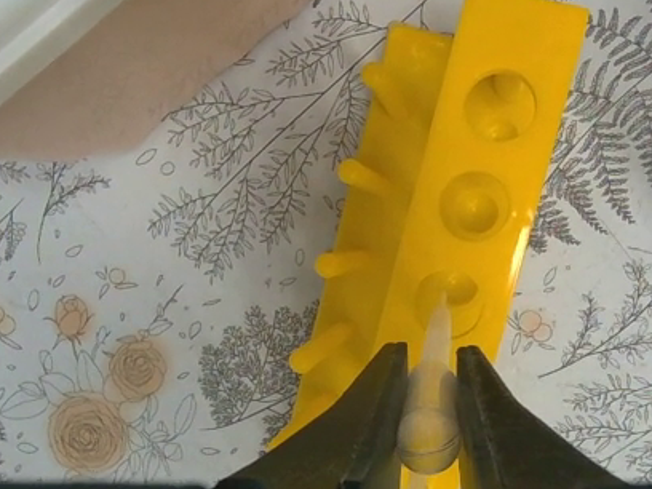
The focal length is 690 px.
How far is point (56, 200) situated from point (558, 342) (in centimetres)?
23.9

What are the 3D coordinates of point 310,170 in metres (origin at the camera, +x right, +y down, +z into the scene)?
(-0.006, -0.033, 0.315)

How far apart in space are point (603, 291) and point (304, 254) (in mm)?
134

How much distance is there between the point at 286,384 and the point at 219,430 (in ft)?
0.13

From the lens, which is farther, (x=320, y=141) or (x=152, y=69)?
(x=320, y=141)

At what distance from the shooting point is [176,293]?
1.084 feet

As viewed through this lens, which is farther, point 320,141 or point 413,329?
point 320,141

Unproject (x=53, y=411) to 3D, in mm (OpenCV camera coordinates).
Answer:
(-126, 79, 346)

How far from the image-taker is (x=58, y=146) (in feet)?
0.89

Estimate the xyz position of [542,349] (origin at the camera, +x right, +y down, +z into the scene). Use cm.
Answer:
(9.6, 4.6, 29.2)

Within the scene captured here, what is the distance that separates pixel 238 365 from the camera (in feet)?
1.06

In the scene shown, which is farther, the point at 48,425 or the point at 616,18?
the point at 48,425

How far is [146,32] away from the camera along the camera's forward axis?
0.23 meters

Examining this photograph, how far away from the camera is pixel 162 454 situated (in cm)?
33.4

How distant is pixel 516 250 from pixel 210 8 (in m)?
0.13

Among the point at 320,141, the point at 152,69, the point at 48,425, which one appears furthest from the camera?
the point at 48,425

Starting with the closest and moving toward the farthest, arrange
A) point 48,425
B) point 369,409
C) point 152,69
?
1. point 369,409
2. point 152,69
3. point 48,425

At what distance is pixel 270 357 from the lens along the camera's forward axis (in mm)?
321

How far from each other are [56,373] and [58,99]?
159mm

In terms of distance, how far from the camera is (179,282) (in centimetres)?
33.0

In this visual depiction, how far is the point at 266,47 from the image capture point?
1.045ft

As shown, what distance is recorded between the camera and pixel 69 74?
22.3 centimetres

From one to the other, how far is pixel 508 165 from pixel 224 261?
6.25 inches
